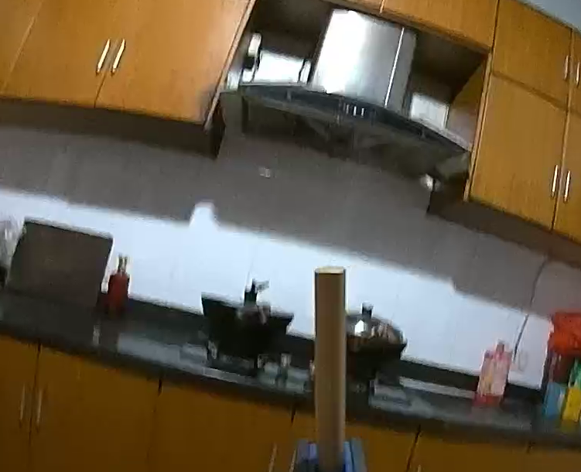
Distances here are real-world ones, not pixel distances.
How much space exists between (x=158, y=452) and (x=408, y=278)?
120.9 centimetres

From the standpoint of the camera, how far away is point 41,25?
155.7 centimetres

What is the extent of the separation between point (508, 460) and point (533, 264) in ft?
3.332

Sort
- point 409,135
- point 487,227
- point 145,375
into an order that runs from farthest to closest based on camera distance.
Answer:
1. point 487,227
2. point 409,135
3. point 145,375

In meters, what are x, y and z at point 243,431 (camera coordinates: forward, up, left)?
(1.248, -0.540, 0.139)

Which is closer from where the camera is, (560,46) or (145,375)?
(145,375)

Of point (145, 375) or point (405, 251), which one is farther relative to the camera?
point (405, 251)

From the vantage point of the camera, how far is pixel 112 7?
1581 mm

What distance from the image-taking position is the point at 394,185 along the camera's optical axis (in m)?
1.984

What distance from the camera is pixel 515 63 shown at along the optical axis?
5.559 feet

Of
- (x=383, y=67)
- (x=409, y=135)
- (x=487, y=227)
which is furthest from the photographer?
(x=487, y=227)

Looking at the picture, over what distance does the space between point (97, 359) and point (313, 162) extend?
116.1 centimetres

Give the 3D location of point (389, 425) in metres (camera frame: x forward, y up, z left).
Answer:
(1.285, -0.546, -0.288)

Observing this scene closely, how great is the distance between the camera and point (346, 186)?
1965mm

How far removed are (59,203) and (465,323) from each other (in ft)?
5.960

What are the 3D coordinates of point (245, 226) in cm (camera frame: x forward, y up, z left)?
(190.8, 4.1, 17.9)

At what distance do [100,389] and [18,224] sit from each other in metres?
0.953

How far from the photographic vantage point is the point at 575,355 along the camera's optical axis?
1794mm

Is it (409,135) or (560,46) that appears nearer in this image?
(409,135)

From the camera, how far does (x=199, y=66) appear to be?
157.6 centimetres

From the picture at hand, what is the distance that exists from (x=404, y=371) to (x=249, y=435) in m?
0.859

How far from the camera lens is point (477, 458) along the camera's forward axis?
1294 millimetres

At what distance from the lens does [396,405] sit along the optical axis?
1344mm
